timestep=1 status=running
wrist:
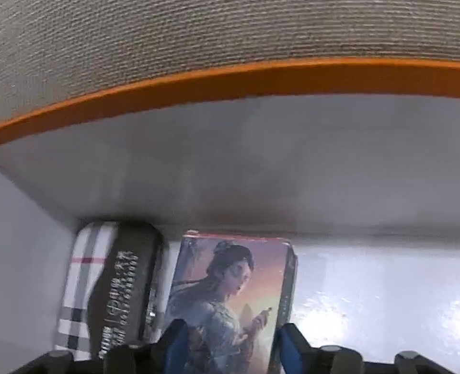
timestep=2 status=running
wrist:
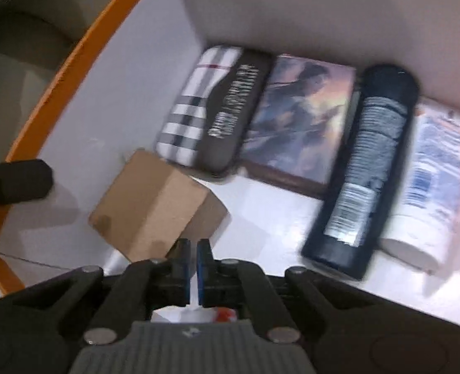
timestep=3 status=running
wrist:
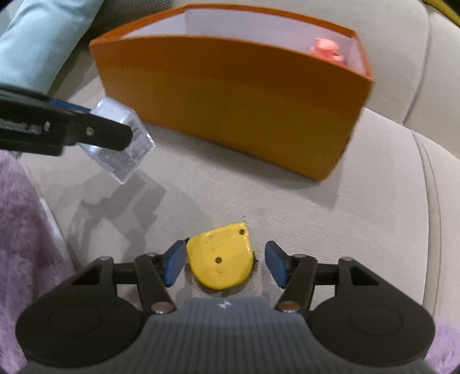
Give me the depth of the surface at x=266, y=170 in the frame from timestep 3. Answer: 0.225m.
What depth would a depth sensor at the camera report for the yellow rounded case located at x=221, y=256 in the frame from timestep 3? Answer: 0.147m.
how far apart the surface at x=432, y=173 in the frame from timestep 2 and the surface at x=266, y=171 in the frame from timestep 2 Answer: 0.101m.
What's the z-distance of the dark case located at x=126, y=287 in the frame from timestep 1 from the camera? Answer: 0.187m.
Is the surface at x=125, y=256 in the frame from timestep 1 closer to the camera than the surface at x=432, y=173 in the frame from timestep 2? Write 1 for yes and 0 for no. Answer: 0
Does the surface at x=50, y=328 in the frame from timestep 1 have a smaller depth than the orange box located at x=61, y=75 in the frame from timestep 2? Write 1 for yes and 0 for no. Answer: 0
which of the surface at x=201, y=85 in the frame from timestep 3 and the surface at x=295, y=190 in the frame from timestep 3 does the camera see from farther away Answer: The surface at x=295, y=190 in the frame from timestep 3.
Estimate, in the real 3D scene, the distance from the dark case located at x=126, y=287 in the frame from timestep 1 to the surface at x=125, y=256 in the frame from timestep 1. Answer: 0.018m.
